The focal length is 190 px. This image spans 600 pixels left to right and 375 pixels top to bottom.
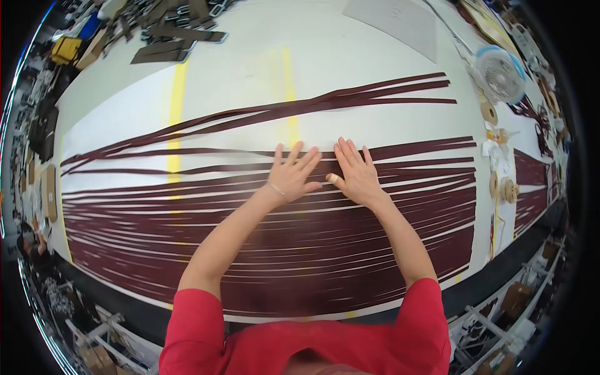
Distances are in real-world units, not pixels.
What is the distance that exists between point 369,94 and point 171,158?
21.59 inches

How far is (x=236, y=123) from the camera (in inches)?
17.33

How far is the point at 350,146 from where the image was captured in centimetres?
39.1

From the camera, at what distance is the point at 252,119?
0.44 m

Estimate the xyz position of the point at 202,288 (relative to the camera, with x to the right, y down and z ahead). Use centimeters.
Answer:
(-13.5, 16.2, 25.5)

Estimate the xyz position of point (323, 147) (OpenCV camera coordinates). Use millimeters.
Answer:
(83, -90, 430)

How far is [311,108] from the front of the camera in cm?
42.9

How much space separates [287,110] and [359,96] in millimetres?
190

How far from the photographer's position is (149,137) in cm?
43.2

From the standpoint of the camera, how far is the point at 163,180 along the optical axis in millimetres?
445

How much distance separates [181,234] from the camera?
1.436ft

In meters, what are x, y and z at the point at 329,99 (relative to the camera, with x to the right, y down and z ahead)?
(0.103, -0.210, 0.425)

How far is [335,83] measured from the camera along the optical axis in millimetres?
420

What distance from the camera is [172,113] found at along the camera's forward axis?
17.44 inches
